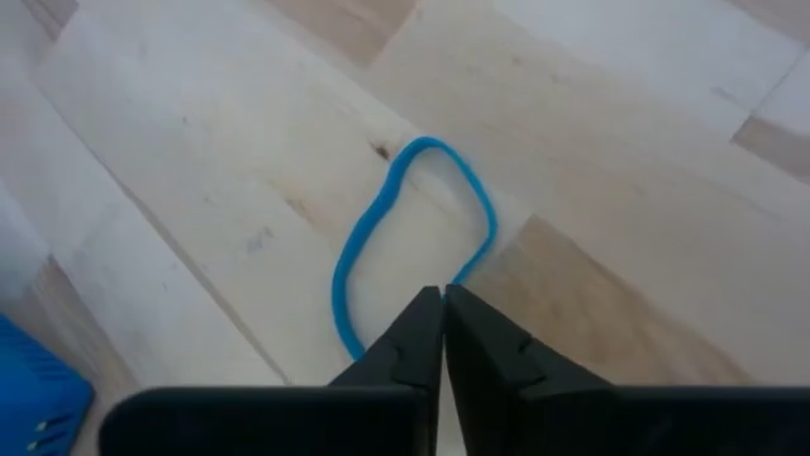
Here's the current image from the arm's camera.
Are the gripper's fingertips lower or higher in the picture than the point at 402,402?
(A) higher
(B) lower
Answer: (A) higher
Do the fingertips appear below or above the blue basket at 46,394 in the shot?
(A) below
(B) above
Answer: (B) above
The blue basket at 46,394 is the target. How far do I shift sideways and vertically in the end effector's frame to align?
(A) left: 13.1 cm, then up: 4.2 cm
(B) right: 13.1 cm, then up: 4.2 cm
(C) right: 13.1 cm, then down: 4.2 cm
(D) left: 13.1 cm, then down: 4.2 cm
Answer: (D) left: 13.1 cm, then down: 4.2 cm
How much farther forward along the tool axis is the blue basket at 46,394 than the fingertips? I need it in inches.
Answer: 0.5 in
